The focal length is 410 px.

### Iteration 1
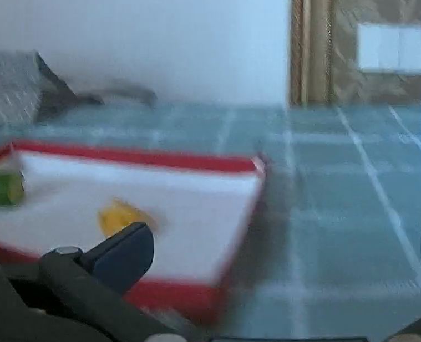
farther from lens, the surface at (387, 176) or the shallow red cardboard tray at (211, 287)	surface at (387, 176)
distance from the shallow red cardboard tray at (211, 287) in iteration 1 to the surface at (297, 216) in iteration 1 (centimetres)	15.4

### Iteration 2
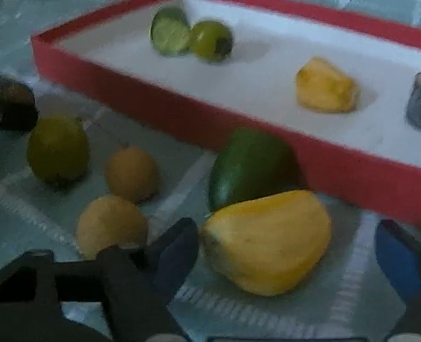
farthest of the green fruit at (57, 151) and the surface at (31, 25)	surface at (31, 25)
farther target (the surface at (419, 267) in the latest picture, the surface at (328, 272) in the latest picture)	surface at (328, 272) in the latest picture
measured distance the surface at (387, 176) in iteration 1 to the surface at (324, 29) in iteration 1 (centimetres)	39.2
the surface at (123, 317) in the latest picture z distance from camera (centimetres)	7.1
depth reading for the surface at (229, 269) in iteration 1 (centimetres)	25.5
